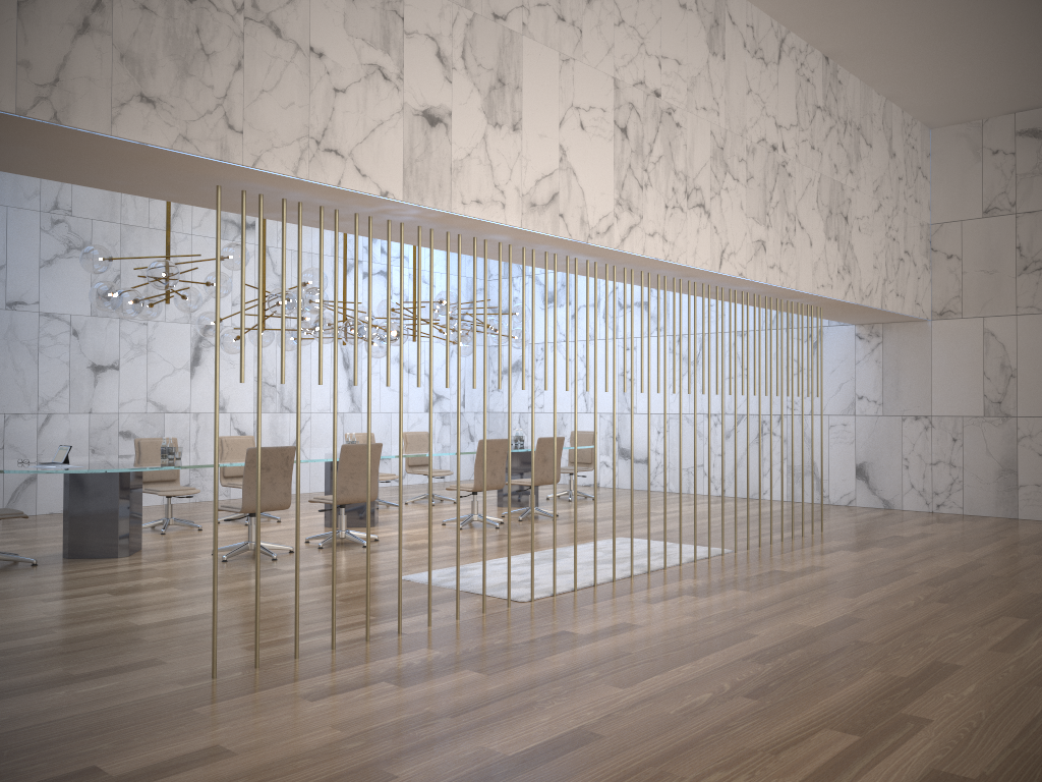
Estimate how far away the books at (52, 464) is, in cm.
763.2
